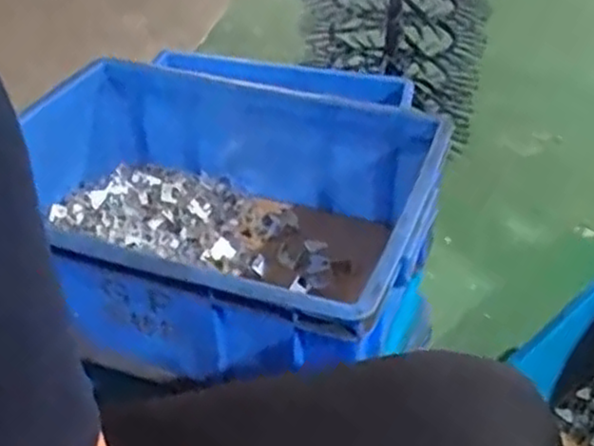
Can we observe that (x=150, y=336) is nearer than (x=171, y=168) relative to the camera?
Yes

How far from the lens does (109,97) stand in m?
0.864

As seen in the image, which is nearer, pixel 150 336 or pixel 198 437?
pixel 198 437

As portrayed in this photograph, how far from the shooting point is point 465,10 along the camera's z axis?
131.1 centimetres

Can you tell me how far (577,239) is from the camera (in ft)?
4.589

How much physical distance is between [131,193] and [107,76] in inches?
5.57

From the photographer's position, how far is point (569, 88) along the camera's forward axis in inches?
87.39

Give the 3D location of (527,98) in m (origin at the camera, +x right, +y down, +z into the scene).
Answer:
(0.672, -0.363, 2.182)

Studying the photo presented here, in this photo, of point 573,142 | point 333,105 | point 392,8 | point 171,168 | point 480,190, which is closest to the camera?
point 333,105

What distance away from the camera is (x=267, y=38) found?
2.101 m

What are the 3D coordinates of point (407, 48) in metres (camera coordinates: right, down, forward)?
(0.198, -0.314, 1.351)

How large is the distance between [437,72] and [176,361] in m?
0.900

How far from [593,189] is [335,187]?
3.925 ft

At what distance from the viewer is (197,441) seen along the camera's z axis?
1.467 ft

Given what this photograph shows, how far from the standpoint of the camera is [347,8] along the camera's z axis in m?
1.332

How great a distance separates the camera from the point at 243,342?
58.5 centimetres

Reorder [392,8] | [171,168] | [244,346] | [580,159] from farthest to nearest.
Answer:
[580,159], [392,8], [171,168], [244,346]

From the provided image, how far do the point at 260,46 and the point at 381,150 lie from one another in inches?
56.63

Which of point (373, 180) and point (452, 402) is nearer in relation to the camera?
point (452, 402)

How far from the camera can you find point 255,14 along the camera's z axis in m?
2.133

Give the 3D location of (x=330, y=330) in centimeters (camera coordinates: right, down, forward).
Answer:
(2.4, 7.8, 53.9)

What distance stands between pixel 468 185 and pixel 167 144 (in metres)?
0.803

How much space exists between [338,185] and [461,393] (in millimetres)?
415
